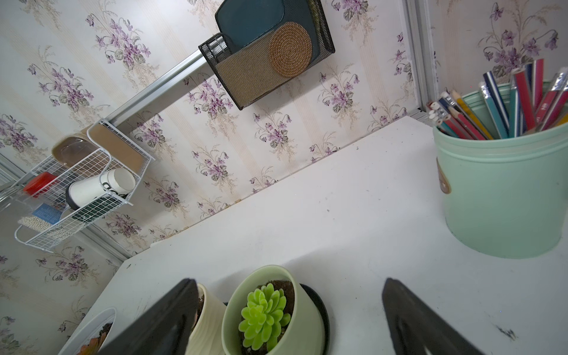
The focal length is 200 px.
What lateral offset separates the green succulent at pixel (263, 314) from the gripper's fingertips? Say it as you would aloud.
Left by three centimetres
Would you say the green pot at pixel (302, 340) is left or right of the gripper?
Right
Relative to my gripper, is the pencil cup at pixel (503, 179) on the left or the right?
Right
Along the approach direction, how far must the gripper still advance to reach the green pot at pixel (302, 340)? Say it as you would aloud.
Five centimetres
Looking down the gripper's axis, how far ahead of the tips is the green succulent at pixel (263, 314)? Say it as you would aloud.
Seven centimetres
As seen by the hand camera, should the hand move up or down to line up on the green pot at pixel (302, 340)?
Down
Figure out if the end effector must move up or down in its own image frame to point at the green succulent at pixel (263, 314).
Down
